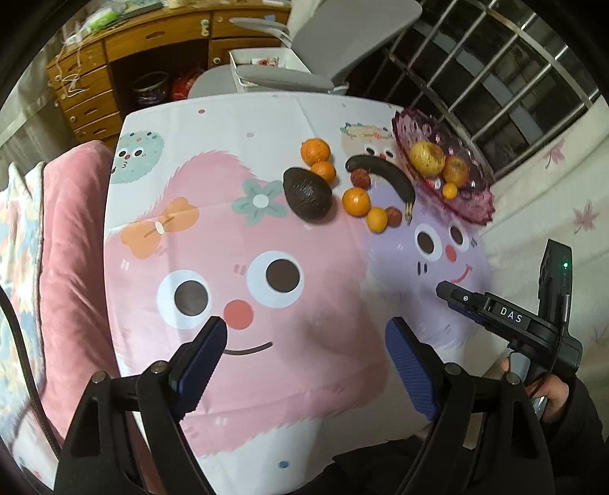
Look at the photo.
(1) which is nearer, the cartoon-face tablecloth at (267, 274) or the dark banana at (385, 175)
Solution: the cartoon-face tablecloth
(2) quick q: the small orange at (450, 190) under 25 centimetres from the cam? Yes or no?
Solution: no
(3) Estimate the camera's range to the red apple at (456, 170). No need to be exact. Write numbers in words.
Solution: thirty-seven centimetres
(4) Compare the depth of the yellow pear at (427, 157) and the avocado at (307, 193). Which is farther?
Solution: the yellow pear
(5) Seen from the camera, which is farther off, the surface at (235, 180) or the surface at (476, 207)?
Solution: the surface at (476, 207)
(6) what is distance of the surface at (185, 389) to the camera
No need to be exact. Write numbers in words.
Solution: seven centimetres
